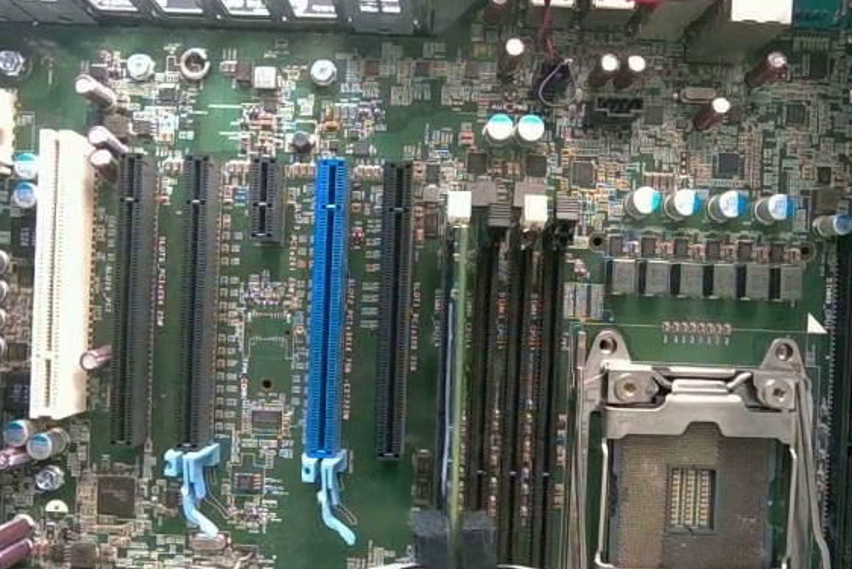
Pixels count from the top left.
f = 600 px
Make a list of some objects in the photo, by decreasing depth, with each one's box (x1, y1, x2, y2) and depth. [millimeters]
1. white plastic connector: [30, 129, 94, 419]; 179 mm
2. white plastic connector: [447, 191, 471, 226]; 172 mm
3. white plastic connector: [522, 194, 547, 232]; 171 mm

